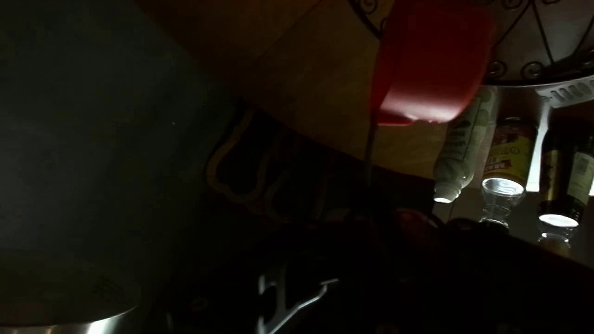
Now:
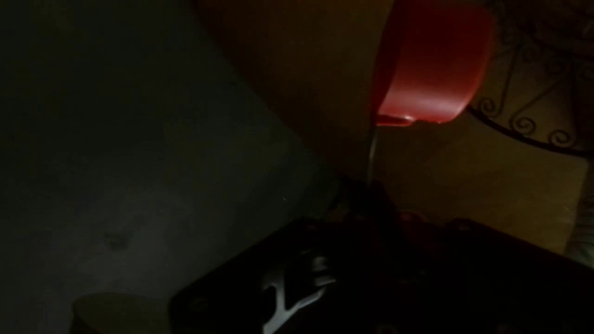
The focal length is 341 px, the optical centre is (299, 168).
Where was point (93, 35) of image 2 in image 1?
out of view
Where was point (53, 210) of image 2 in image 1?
out of view
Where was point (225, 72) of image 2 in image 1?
out of view
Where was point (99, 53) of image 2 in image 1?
out of view
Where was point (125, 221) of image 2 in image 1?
out of view
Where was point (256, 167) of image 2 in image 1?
[136, 84]
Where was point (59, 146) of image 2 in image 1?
out of view
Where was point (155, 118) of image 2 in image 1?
out of view
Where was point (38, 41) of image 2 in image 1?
out of view
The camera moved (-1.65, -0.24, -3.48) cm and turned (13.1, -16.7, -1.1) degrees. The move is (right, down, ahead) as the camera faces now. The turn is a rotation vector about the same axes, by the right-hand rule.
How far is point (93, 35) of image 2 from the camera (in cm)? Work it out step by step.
Same point in image 1: out of view, so can't triangulate
Estimated depth ≈ 69.1 cm
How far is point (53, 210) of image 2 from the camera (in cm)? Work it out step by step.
Same point in image 1: out of view, so can't triangulate
Estimated depth ≈ 70.9 cm
